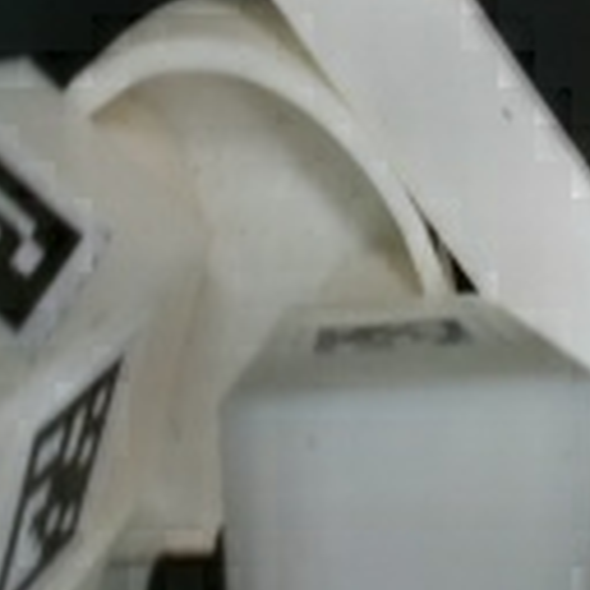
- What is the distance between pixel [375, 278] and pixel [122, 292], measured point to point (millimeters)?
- approx 54 mm
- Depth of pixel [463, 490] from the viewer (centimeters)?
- About 7.2 cm from the camera.
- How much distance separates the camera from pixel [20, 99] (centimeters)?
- 11.7 cm from the camera.
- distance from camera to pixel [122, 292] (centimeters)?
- I'd say 10.6 cm.
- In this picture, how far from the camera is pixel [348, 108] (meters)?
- The camera is 0.119 m from pixel [348, 108].
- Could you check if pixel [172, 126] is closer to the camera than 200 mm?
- Yes.
